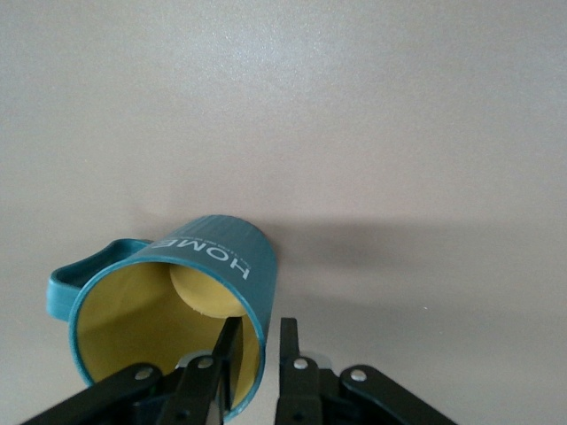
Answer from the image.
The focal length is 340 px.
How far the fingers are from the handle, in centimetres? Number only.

10.0

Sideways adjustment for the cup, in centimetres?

left 5.7

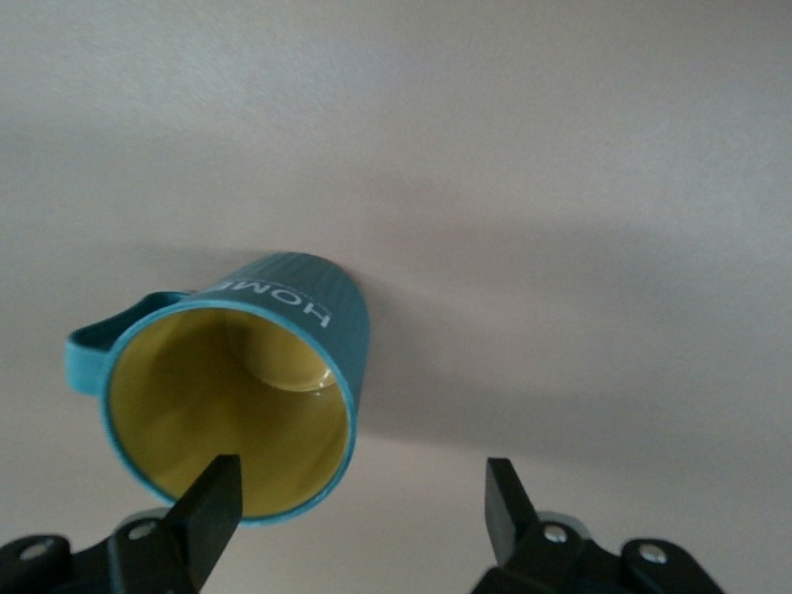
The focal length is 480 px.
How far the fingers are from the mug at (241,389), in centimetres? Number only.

9.8

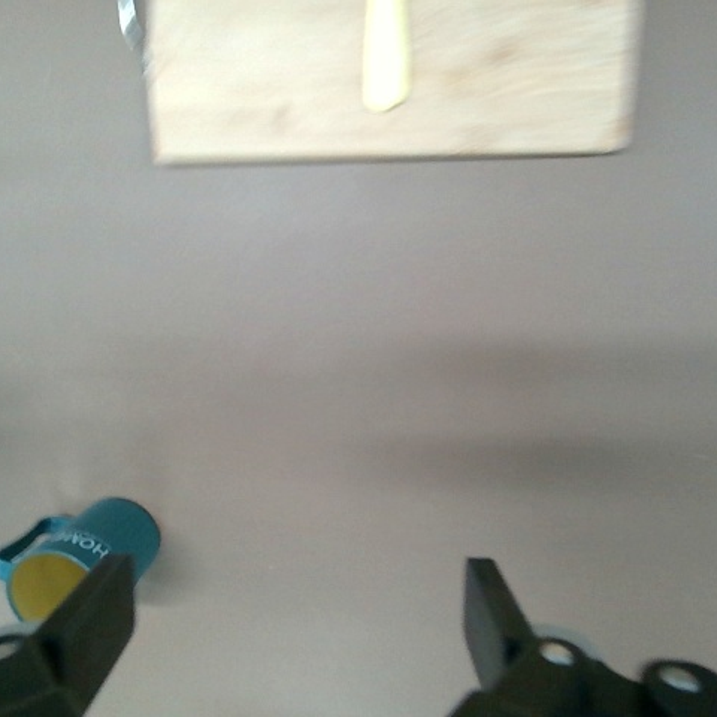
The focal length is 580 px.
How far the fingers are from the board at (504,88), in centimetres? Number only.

35.1

